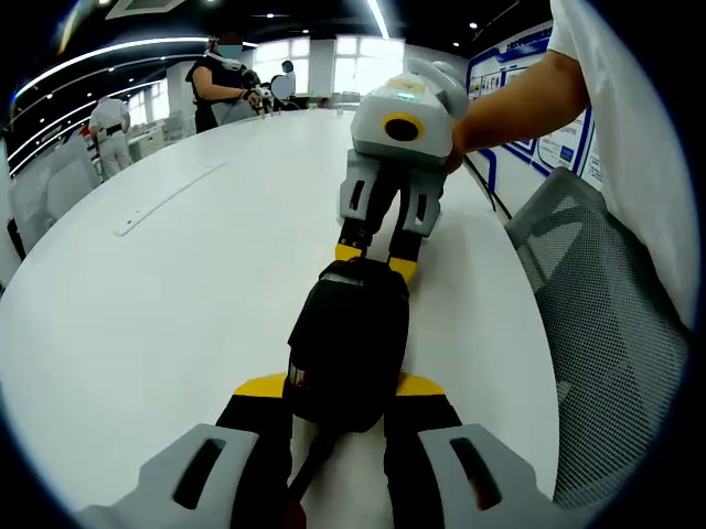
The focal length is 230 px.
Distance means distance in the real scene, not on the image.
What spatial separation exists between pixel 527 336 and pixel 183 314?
322 mm

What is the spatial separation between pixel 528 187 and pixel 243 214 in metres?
2.408

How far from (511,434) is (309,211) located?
1.066ft

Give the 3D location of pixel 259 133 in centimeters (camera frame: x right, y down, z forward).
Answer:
(-32.7, -49.8, 71.4)

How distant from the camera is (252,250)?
0.759 feet

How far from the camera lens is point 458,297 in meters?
0.206

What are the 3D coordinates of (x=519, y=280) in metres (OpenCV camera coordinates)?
(0.211, 0.015, 0.232)

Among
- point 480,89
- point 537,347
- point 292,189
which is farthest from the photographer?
point 480,89

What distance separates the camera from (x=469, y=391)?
0.450 feet

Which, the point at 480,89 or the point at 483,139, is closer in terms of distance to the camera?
the point at 483,139

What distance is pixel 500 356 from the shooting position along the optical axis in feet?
0.518

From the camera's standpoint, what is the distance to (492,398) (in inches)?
5.16

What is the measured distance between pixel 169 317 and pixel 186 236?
128 mm

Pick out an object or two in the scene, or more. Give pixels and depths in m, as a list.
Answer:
- black case (348, 341): 0.083 m

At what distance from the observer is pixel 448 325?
0.594 ft

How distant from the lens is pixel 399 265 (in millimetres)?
181

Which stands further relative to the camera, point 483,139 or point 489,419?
point 483,139

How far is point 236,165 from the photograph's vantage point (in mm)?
433
